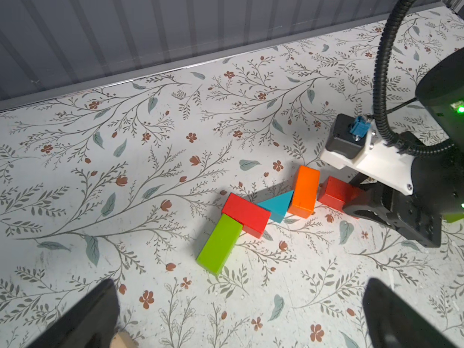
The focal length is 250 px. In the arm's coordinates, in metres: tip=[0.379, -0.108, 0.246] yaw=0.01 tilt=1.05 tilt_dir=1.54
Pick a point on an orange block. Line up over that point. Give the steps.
Orange block: at (308, 175)
Spot straight below the gripper: (227, 313)
Offset right in the picture ≈ 0.108 m
Offset up in the picture ≈ 0.152 m
Picture right, in the arm's axes = (cos(yaw), sin(yaw)) = (cos(0.01), sin(0.01)) = (1.000, 0.010)
Picture up, in the arm's axes = (-sin(yaw), cos(yaw)) = (-0.010, 1.000)
Move = offset right · picture right + offset up · picture up = 0.108 · (1.000, 0.010) + 0.152 · (-0.010, 1.000) = (0.106, 0.153) m
Goal = tip + move = (0.379, -0.108) + (0.106, 0.153) = (0.485, 0.045) m
Length of the move = √(0.106² + 0.153²) = 0.186 m
Already lined up (within 0.02 m)? 0.186 ≥ 0.02, so no
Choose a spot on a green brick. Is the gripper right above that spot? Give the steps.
Green brick: at (213, 256)
Spot straight below the gripper: (227, 313)
Offset right in the picture ≈ -0.017 m
Offset up in the picture ≈ 0.051 m
Picture right, in the arm's axes = (cos(yaw), sin(yaw)) = (cos(0.01), sin(0.01)) = (1.000, 0.010)
Picture up, in the arm's axes = (-sin(yaw), cos(yaw)) = (-0.010, 1.000)
Move = offset right · picture right + offset up · picture up = -0.017 · (1.000, 0.010) + 0.051 · (-0.010, 1.000) = (-0.018, 0.051) m
Goal = tip + move = (0.379, -0.108) + (-0.018, 0.051) = (0.361, -0.057) m
Length of the move = √((-0.018)² + 0.051²) = 0.054 m
Lined up (within 0.02 m)? 0.054 ≥ 0.02, so no
